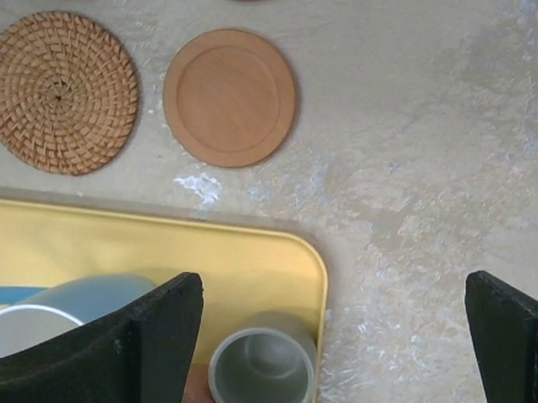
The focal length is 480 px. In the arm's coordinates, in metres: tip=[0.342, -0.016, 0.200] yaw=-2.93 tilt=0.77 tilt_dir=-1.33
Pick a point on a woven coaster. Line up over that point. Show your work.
Woven coaster: at (60, 81)
Where the gripper would land: (343, 219)
Offset right in the picture: about -0.191 m
Offset up in the picture: about 0.094 m
Picture right, in the arm's axes = (cos(yaw), sin(yaw)) = (cos(-2.93), sin(-2.93)) = (-0.978, -0.210)
Picture up, in the arm's axes = (-sin(yaw), cos(yaw)) = (0.210, -0.978)
Move = offset right * picture right + offset up * picture up = -0.191 * (-0.978, -0.210) + 0.094 * (0.210, -0.978) = (0.207, -0.052) m
Target = tip + move = (0.342, -0.016) + (0.207, -0.052) = (0.549, -0.068) m
Length of the move = sqrt(0.207^2 + (-0.052)^2) = 0.213 m
Lined up already (within 0.02 m)? 0.213 >= 0.02, so no
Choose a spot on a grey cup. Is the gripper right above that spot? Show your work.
Grey cup: at (261, 369)
Where the gripper would land: (343, 219)
Offset right in the picture: about -0.059 m
Offset up in the picture: about -0.108 m
Picture right, in the arm's axes = (cos(yaw), sin(yaw)) = (cos(-2.93), sin(-2.93)) = (-0.978, -0.210)
Picture up, in the arm's axes = (-sin(yaw), cos(yaw)) = (0.210, -0.978)
Move = offset right * picture right + offset up * picture up = -0.059 * (-0.978, -0.210) + (-0.108) * (0.210, -0.978) = (0.035, 0.118) m
Target = tip + move = (0.342, -0.016) + (0.035, 0.118) = (0.377, 0.102) m
Length of the move = sqrt(0.035^2 + 0.118^2) = 0.123 m
Lined up (within 0.02 m)? 0.123 >= 0.02, so no
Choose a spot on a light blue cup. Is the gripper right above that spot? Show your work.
Light blue cup: at (41, 314)
Where the gripper would land: (343, 219)
Offset right in the picture: about -0.159 m
Offset up in the picture: about -0.041 m
Picture right, in the arm's axes = (cos(yaw), sin(yaw)) = (cos(-2.93), sin(-2.93)) = (-0.978, -0.210)
Picture up, in the arm's axes = (-sin(yaw), cos(yaw)) = (0.210, -0.978)
Move = offset right * picture right + offset up * picture up = -0.159 * (-0.978, -0.210) + (-0.041) * (0.210, -0.978) = (0.147, 0.073) m
Target = tip + move = (0.342, -0.016) + (0.147, 0.073) = (0.489, 0.057) m
Length of the move = sqrt(0.147^2 + 0.073^2) = 0.164 m
Lined up (within 0.02 m)? 0.164 >= 0.02, so no
